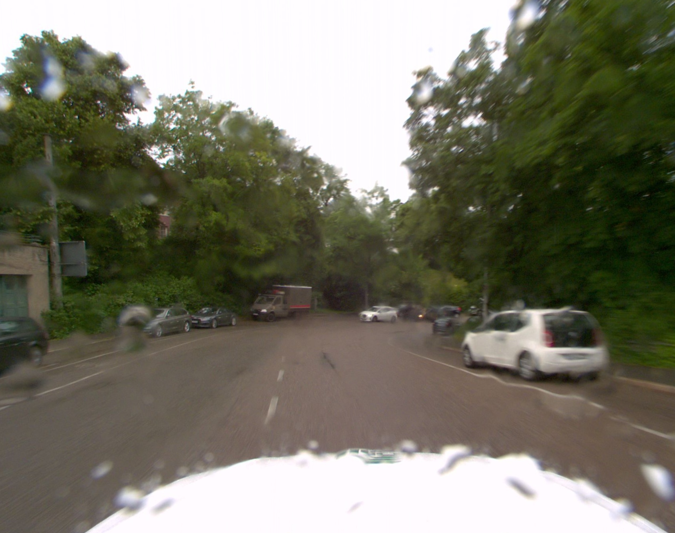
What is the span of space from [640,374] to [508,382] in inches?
100

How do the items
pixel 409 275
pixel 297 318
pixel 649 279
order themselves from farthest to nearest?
pixel 409 275, pixel 297 318, pixel 649 279

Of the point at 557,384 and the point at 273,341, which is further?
the point at 273,341

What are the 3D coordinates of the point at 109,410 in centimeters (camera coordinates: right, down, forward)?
(-363, 229, 627)

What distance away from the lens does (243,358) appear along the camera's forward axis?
38.9 feet

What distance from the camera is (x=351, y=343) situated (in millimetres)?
16549

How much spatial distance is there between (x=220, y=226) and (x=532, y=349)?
2846 centimetres

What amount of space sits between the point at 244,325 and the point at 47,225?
40.2ft

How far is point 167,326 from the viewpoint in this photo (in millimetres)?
20257

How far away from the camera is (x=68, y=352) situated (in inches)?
577

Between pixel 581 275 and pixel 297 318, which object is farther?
pixel 297 318

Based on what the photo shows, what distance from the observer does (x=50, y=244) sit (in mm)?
19477

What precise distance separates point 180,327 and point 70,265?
5775 mm

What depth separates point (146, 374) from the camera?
374 inches

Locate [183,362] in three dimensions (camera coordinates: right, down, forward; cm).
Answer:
(-446, 278, 1144)

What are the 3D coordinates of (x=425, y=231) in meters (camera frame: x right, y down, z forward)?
(5.12, -1.92, 22.21)

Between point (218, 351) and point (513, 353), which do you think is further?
point (218, 351)

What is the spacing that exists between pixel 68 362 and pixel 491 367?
1217 cm

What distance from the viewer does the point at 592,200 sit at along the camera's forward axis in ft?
35.6

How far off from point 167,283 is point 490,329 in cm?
2595

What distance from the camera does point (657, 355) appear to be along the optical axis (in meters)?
8.07

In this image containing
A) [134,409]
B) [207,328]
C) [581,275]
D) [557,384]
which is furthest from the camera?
[207,328]

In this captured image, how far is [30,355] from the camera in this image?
35.6 ft
